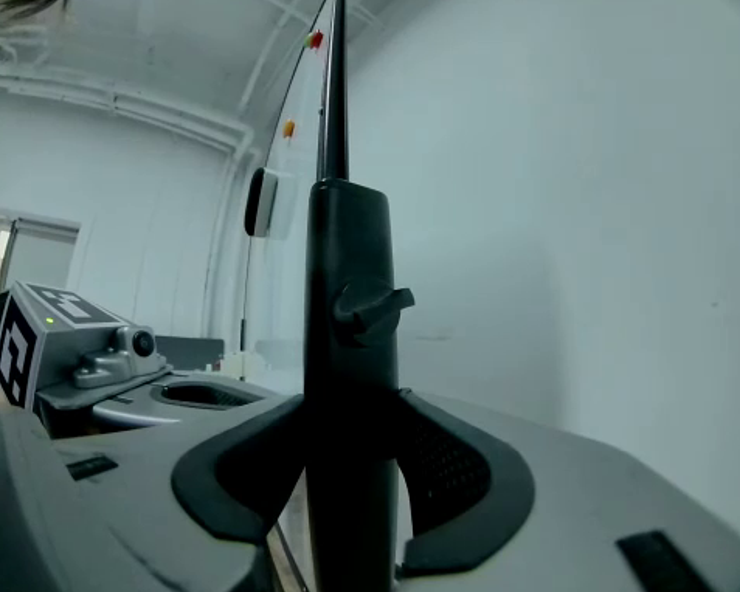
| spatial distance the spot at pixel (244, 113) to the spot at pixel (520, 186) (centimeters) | 218.9 |
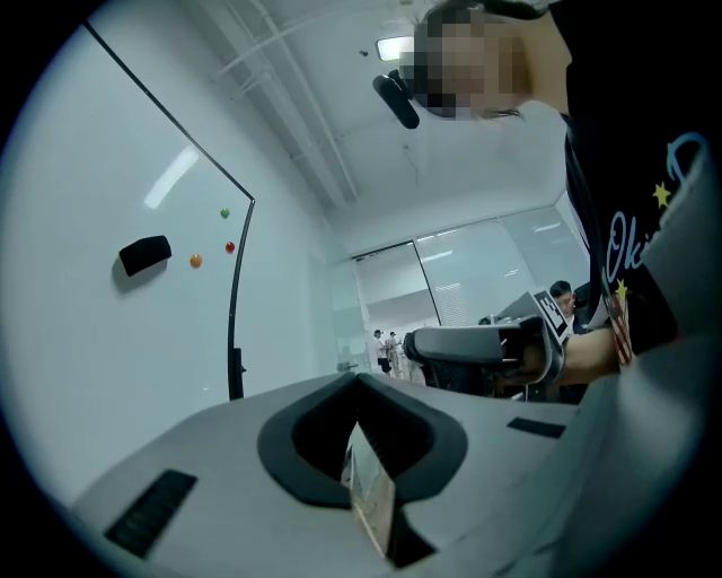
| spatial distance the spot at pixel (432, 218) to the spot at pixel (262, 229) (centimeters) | 213.8 |
